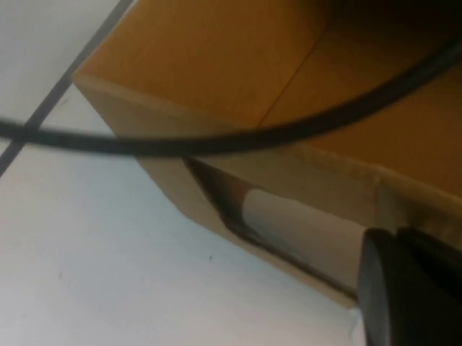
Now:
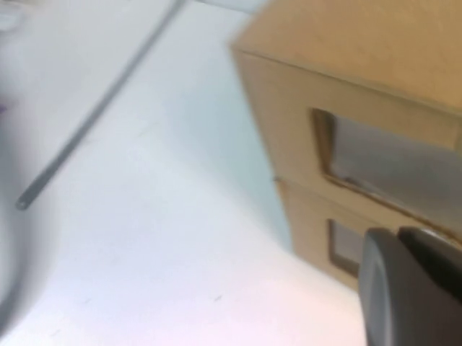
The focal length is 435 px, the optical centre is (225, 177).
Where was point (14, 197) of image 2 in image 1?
out of view
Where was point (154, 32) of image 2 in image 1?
out of view
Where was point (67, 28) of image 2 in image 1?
out of view
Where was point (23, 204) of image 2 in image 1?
out of view
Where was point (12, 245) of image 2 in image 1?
out of view
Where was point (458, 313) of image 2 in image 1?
on the gripper
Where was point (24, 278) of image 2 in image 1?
out of view
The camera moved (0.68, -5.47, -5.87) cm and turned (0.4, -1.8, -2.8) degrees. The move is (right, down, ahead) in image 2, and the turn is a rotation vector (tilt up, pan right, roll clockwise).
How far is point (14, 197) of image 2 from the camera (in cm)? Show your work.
In image 1: out of view, so can't triangulate
Depth by eye ≈ 68.5 cm
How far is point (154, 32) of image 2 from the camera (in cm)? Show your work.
In image 1: out of view, so can't triangulate
Depth by eye ≈ 86.4 cm
